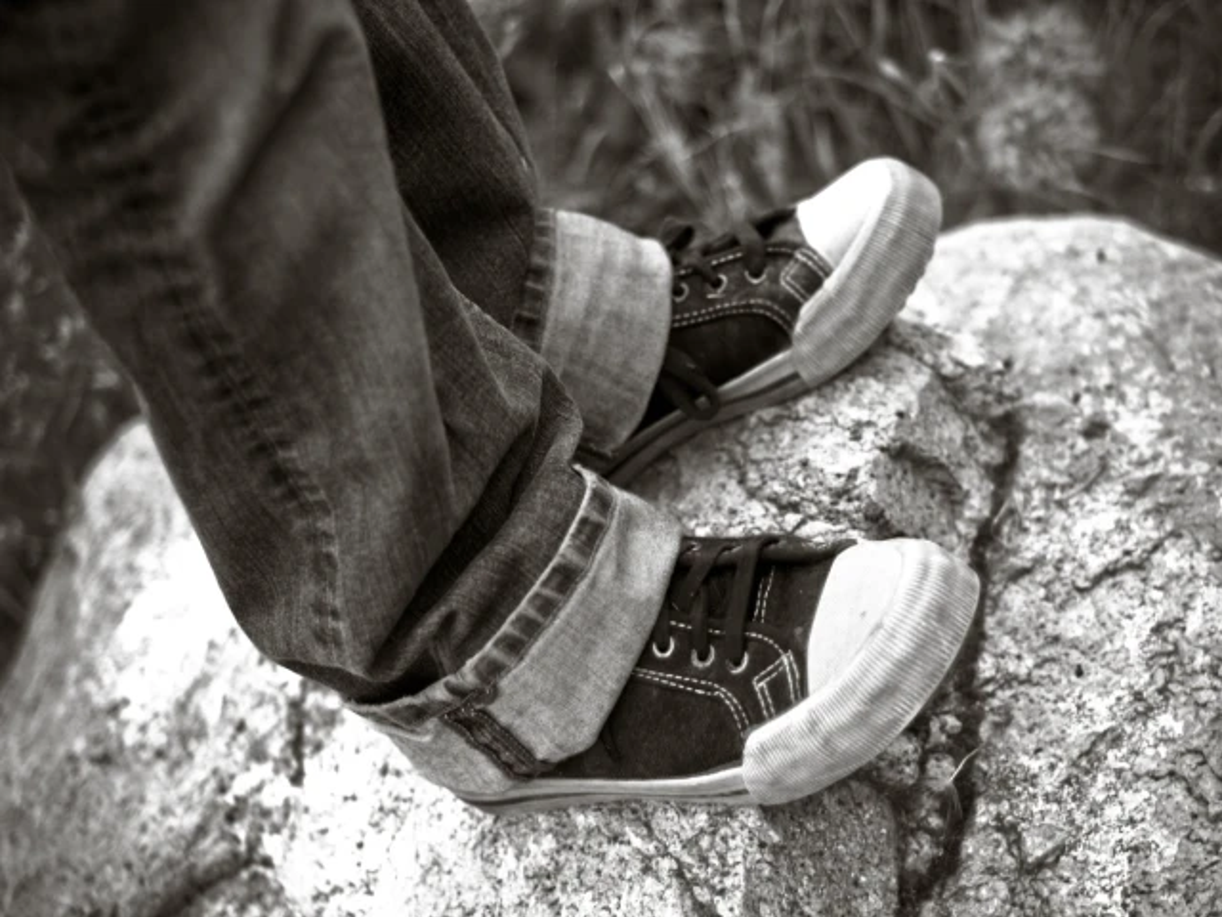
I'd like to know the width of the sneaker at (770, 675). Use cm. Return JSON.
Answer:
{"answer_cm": 11.3}
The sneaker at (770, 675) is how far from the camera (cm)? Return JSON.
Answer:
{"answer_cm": 70.7}
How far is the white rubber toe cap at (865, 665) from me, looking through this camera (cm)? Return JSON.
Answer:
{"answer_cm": 67.4}
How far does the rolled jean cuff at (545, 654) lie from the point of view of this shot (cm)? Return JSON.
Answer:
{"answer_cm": 69.1}
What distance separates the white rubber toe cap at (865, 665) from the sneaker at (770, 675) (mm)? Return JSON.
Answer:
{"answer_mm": 51}
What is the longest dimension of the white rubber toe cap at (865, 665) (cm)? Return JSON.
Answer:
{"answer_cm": 12.3}
